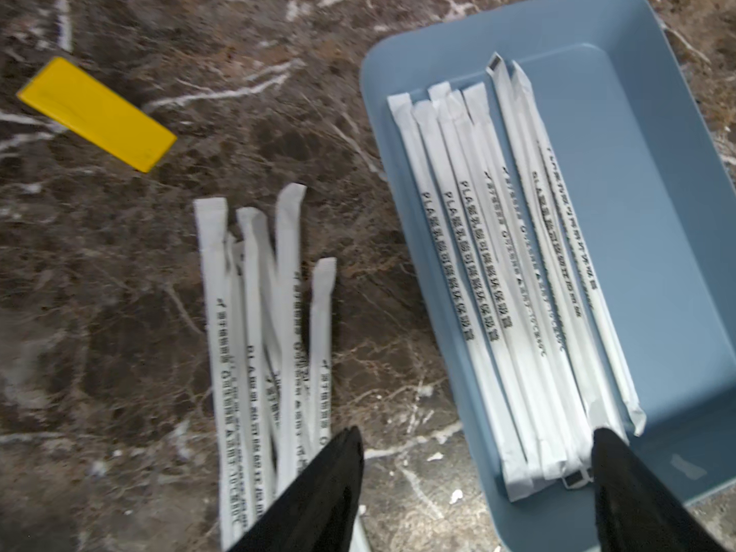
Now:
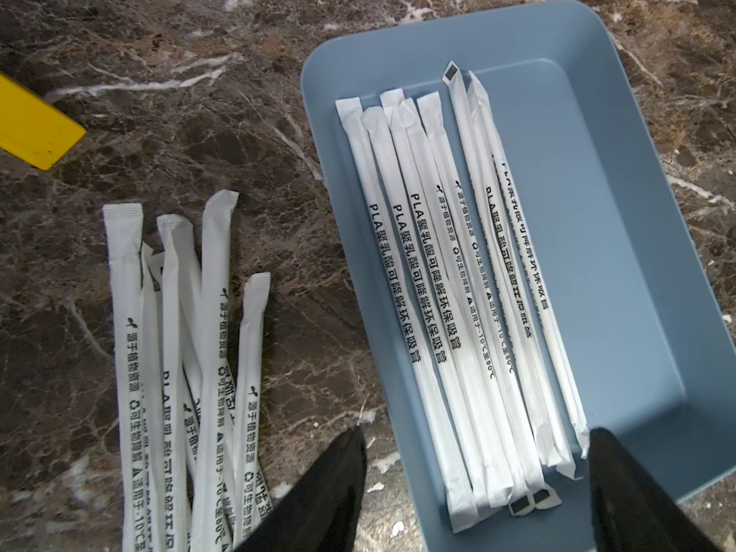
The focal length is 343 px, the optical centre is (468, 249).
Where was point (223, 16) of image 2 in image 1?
[285, 26]
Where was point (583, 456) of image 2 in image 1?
[635, 434]
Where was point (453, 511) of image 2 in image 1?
[508, 482]
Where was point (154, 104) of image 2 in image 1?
[230, 110]
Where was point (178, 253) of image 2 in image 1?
[257, 240]
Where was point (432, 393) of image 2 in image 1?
[485, 369]
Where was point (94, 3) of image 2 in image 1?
[178, 24]
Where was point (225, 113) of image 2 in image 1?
[290, 115]
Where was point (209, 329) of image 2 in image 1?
[284, 309]
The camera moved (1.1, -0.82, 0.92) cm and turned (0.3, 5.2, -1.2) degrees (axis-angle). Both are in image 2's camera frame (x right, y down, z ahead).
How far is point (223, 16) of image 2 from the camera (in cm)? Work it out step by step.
Same point in image 1: (285, 26)
Lens distortion: small, but non-square pixels can throw off triangulation
Depth ≈ 22.0 cm
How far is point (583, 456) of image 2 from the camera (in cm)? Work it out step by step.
Same point in image 1: (635, 434)
Lens distortion: small, but non-square pixels can throw off triangulation
Depth ≈ 19.8 cm
